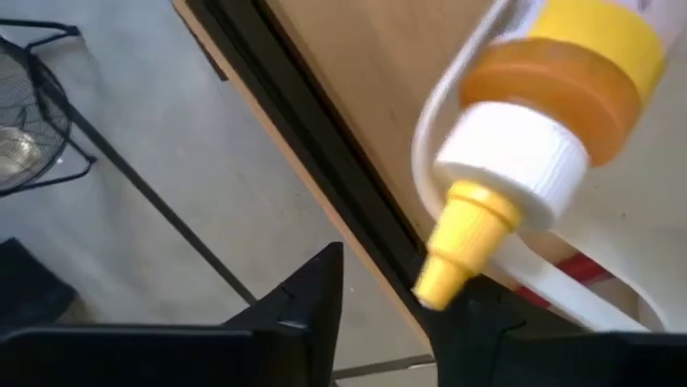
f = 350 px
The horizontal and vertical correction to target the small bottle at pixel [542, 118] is 0.02 metres right and 0.05 metres up.
